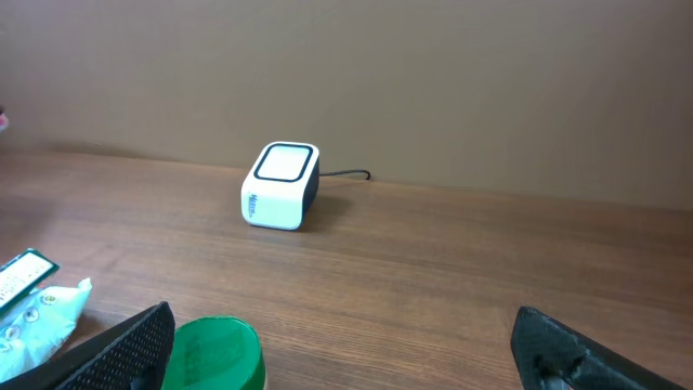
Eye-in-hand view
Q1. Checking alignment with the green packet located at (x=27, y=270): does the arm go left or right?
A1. left

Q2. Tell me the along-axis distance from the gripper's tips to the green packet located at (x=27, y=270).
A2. 0.18 m

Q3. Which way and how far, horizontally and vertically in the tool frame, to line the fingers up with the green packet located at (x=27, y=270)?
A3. left: 0.28 m and down: 0.12 m

